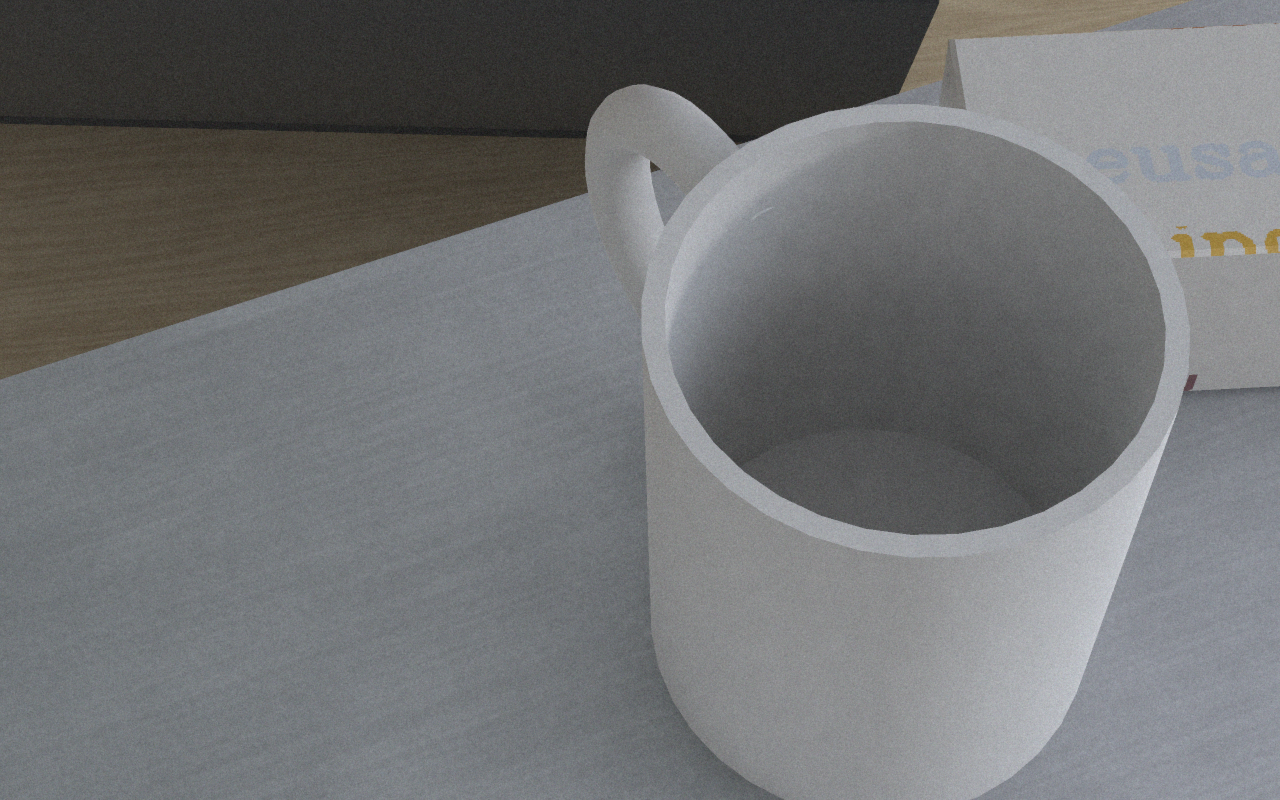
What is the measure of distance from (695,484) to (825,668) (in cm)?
3.4

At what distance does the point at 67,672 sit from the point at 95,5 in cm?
23.9

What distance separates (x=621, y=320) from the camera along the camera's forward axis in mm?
374

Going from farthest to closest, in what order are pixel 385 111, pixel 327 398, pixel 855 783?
pixel 385 111
pixel 327 398
pixel 855 783

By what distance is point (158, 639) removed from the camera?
344 millimetres

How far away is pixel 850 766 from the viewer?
1.019 ft

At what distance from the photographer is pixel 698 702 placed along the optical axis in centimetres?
32.3

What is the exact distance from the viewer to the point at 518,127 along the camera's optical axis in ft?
2.30

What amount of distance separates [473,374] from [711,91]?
0.27m

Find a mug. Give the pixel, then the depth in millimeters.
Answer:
(887,401), 349 millimeters

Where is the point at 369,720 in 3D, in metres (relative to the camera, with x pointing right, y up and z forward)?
(-0.041, -0.049, 0.336)

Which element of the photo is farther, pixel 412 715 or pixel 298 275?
pixel 298 275

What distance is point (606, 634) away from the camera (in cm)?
34.3

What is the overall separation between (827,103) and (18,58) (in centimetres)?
22.8

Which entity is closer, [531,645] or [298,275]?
[531,645]

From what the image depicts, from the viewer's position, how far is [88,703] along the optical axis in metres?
0.34

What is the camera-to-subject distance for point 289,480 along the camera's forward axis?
35.9 centimetres

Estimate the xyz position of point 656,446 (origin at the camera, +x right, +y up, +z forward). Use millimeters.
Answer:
(2, -6, 280)
